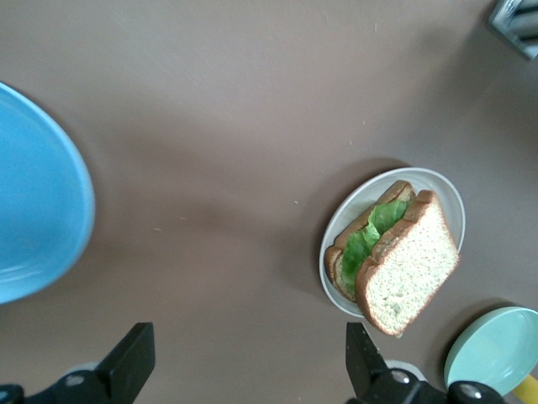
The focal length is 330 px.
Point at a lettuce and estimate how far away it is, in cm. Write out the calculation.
Location: (385, 215)
Edges: (342, 276), (394, 200)
Span in the image = √((394 - 342)² + (276 - 200)²) = 92 px
Actual span ≈ 10.5 cm
Distance = focal length × actual span / span in the image = 330 × 10.5 / 92 = 37.7 cm
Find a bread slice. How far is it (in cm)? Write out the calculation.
Location: (414, 258)
Edges: (365, 317), (445, 221)
Span in the image = √((445 - 365)² + (317 - 221)²) = 125 px
Actual span ≈ 14.0 cm
Distance = focal length × actual span / span in the image = 330 × 14.0 / 125 = 37.0 cm
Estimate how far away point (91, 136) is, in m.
0.283
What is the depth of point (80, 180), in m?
0.273
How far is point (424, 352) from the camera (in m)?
0.519
